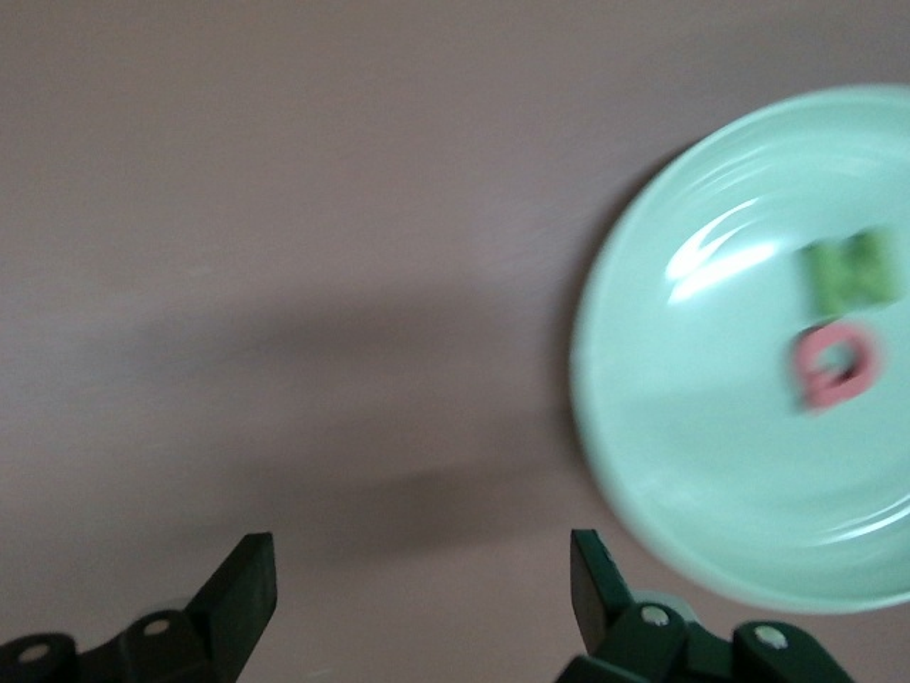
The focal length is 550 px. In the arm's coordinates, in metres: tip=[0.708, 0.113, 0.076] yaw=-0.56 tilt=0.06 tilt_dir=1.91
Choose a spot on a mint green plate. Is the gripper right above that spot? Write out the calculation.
Mint green plate: at (775, 501)
Going straight down, the gripper lands at: (440, 466)
Offset right in the picture ~ 0.141 m
Offset up in the picture ~ -0.013 m
Picture right, in the arm's axes = (cos(yaw), sin(yaw)) = (cos(-0.56), sin(-0.56)) = (0.847, -0.531)
Picture up, in the arm's axes = (-sin(yaw), cos(yaw)) = (0.531, 0.847)
Move = offset right * picture right + offset up * picture up = 0.141 * (0.847, -0.531) + (-0.013) * (0.531, 0.847) = (0.113, -0.086) m
New position = tip + move = (0.708, 0.113) + (0.113, -0.086) = (0.821, 0.027) m
Length of the move = sqrt(0.113**2 + (-0.086)**2) = 0.142 m
Lined up (within 0.02 m)? 0.142 >= 0.02, so no
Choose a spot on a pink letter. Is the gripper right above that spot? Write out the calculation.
Pink letter: at (829, 387)
Going straight down, the gripper lands at: (440, 466)
Offset right in the picture ~ 0.162 m
Offset up in the picture ~ 0.034 m
Picture right, in the arm's axes = (cos(yaw), sin(yaw)) = (cos(-0.56), sin(-0.56)) = (0.847, -0.531)
Picture up, in the arm's axes = (-sin(yaw), cos(yaw)) = (0.531, 0.847)
Move = offset right * picture right + offset up * picture up = 0.162 * (0.847, -0.531) + 0.034 * (0.531, 0.847) = (0.155, -0.057) m
New position = tip + move = (0.708, 0.113) + (0.155, -0.057) = (0.863, 0.056) m
Length of the move = sqrt(0.155**2 + (-0.057)**2) = 0.165 m
Lined up (within 0.02 m)? 0.165 >= 0.02, so no
